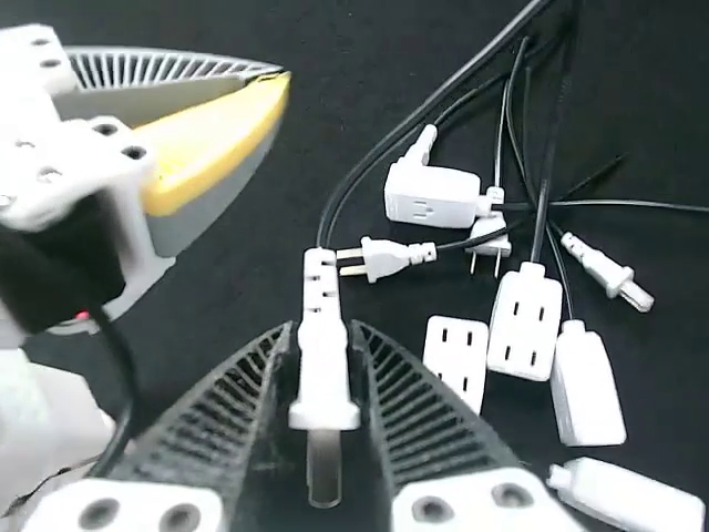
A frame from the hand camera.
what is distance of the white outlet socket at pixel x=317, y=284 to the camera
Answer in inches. ~5.5 inches
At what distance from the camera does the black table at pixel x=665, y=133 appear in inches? ~11.3 inches
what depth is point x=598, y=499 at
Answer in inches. ~8.0 inches
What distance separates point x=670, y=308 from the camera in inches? ~10.0 inches
